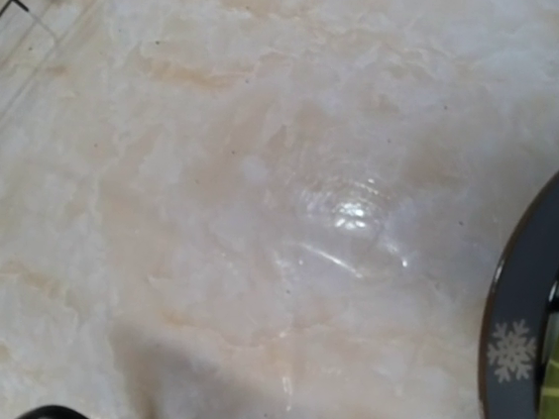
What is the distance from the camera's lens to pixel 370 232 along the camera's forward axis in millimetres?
230

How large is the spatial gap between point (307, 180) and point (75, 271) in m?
0.14

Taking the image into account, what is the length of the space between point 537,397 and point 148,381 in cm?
18.1

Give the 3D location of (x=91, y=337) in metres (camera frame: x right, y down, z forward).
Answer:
(-0.101, 0.069, 0.257)

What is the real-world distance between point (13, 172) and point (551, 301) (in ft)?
0.99

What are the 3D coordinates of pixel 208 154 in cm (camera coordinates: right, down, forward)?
(-3.7, -2.9, 26.1)

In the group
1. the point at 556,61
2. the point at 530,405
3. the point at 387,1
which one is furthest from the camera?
the point at 387,1

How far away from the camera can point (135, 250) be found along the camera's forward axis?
0.26 metres

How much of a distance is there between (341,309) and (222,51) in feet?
0.50

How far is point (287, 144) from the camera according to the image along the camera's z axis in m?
0.25

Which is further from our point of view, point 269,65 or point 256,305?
point 269,65

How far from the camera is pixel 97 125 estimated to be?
28.5 centimetres

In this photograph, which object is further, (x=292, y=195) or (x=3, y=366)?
(x=3, y=366)

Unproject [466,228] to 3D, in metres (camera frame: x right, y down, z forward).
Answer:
(0.084, 0.008, 0.219)

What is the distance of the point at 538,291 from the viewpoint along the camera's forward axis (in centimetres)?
18.5

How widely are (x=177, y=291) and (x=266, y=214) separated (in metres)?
0.06

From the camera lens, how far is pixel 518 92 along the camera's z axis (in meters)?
0.23

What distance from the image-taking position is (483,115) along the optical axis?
0.747 ft

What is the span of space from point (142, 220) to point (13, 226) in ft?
0.31

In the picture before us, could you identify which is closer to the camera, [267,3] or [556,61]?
[556,61]

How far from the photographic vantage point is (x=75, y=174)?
0.28 metres

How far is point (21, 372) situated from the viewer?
265mm

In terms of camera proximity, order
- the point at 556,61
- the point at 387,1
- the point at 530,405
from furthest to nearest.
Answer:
the point at 387,1 > the point at 556,61 > the point at 530,405
